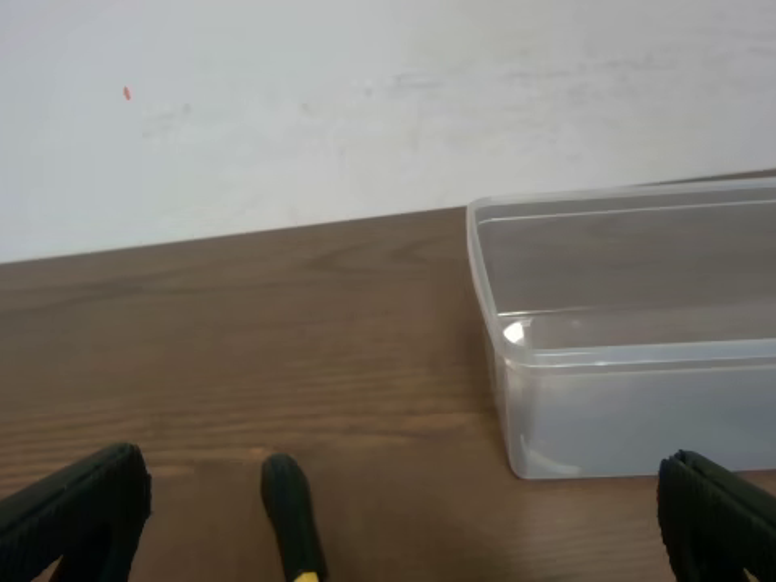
the container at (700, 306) forward separation from the jaw tips along the tool axis:
29 cm
lateral move to align with the container:
Right: 23 cm
